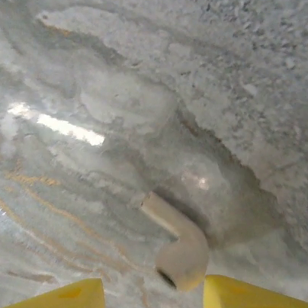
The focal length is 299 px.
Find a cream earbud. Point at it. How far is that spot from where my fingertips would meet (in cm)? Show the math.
Where the fingertips would meet: at (153, 290), depth ≈ 9.3 cm
Cream earbud: at (180, 250), depth ≈ 8.9 cm
Forward = object depth − fingertip depth = 8.9 − 9.3 = -0.4 cm
Right of the fingertips ≈ 0.8 cm
Down from the fingertips ≈ -1.4 cm
Straight-line distance = √(forward² + right² + down²) = √((-0.4)² + 0.8² + (-1.4)²) = 1.7 cm
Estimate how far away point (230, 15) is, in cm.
6.1
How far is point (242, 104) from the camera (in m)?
0.070
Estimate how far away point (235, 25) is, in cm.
6.2
